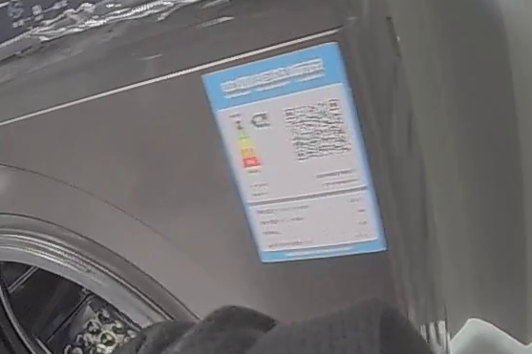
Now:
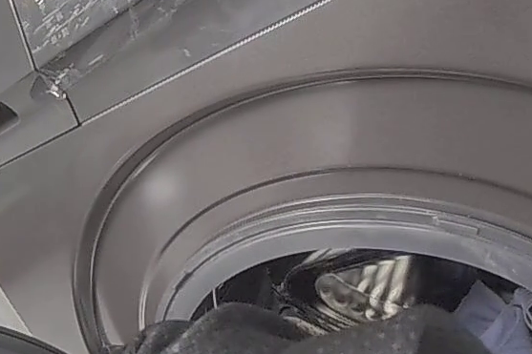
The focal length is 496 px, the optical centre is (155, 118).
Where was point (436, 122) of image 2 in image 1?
[62, 203]
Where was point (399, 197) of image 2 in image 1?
[53, 240]
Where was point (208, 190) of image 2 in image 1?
out of view
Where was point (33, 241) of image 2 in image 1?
out of view
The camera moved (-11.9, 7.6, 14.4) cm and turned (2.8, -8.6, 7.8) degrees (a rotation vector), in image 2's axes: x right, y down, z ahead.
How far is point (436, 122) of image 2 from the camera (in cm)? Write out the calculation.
Same point in image 1: (62, 203)
Lens distortion: too large to triangulate
Estimated depth ≈ 18.8 cm
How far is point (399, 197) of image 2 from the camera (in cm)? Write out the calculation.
Same point in image 1: (53, 240)
Lens distortion: too large to triangulate
Estimated depth ≈ 21.2 cm
